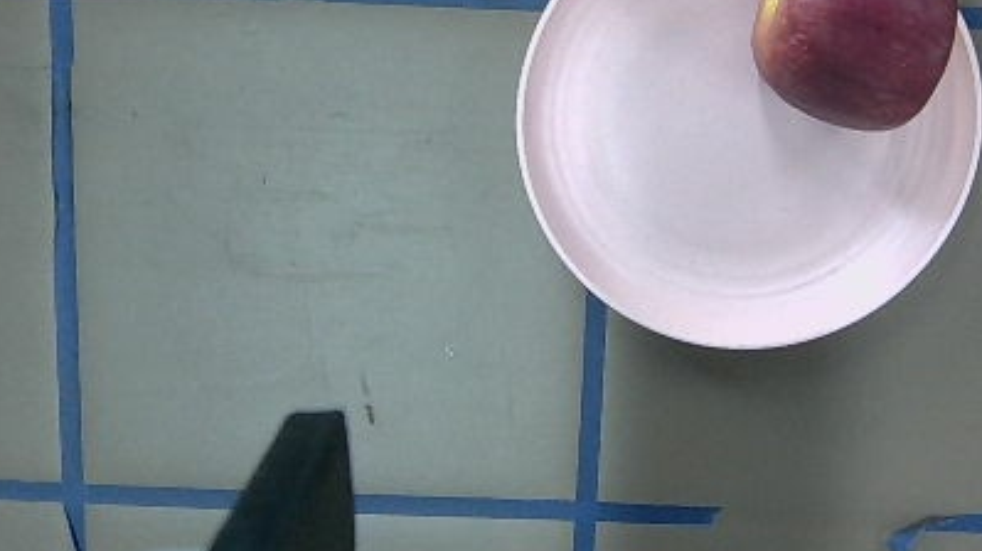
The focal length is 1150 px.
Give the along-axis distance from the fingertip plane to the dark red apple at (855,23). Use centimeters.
Roughly 28cm
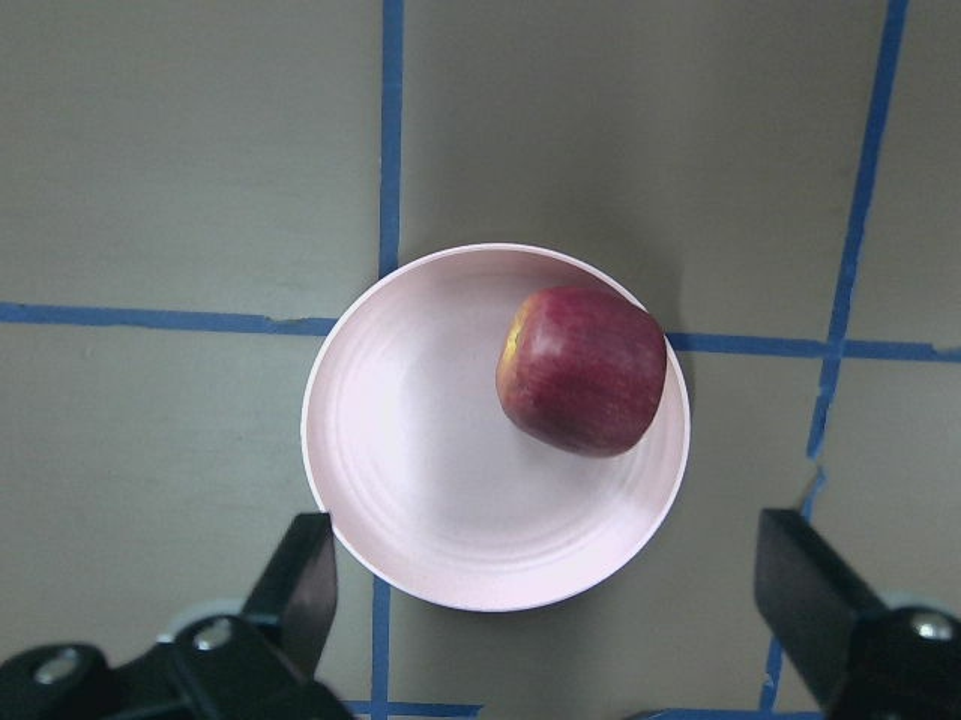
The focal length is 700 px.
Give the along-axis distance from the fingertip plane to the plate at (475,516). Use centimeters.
Roughly 22cm
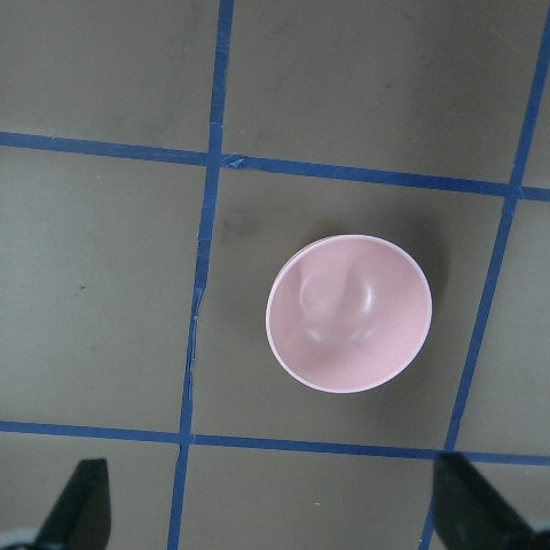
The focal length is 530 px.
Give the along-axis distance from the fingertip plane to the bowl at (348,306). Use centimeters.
Roughly 27cm
